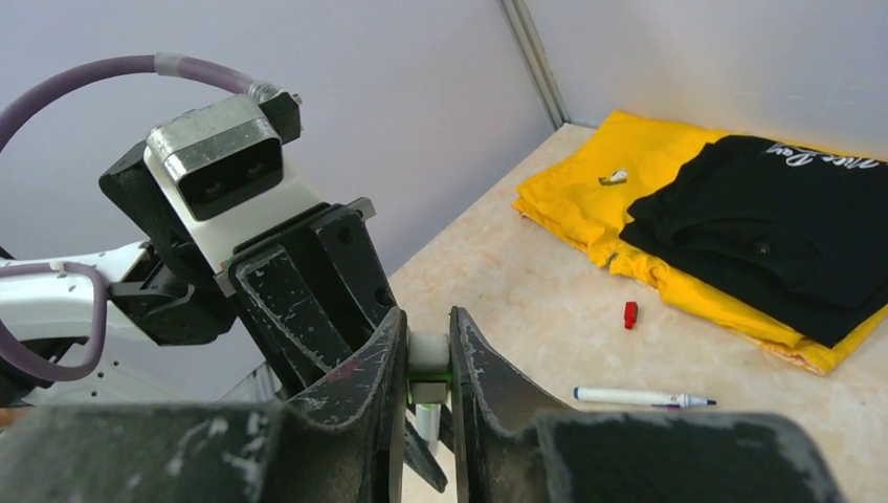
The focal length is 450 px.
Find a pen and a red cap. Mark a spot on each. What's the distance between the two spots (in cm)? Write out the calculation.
Pen: at (602, 395), depth ≈ 48.7 cm
Red cap: at (630, 313), depth ≈ 53.8 cm
Offset across the image ≈ 9.6 cm
Depth offset = 53.8 − 48.7 = 5.1 cm
Total distance = √(offset across the image² + depth offset²) = √(9.6² + 5.1²) = 10.9 cm
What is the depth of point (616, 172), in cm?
71.2
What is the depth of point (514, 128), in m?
0.93
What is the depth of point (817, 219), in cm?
46.8
